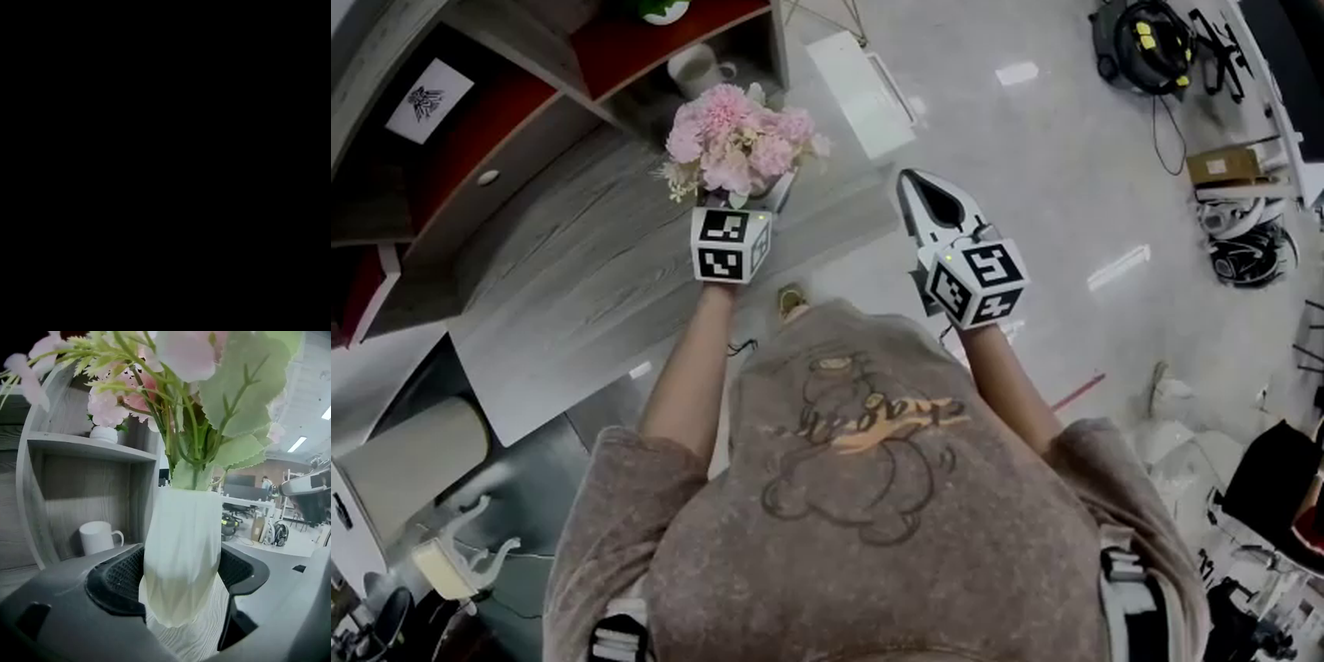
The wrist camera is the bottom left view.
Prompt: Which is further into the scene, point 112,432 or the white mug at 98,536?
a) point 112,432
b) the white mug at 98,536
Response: b

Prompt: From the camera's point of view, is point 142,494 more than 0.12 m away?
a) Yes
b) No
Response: a

